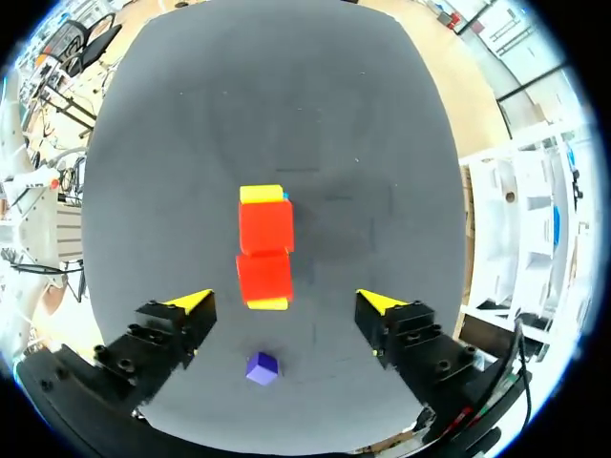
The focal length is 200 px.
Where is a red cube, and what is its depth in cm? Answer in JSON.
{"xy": [263, 274], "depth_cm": 11.3}
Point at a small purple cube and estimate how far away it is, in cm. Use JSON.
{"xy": [262, 369], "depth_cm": 19.5}
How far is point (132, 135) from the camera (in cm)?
21.4
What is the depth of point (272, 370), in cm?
19.9
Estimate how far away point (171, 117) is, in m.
0.221
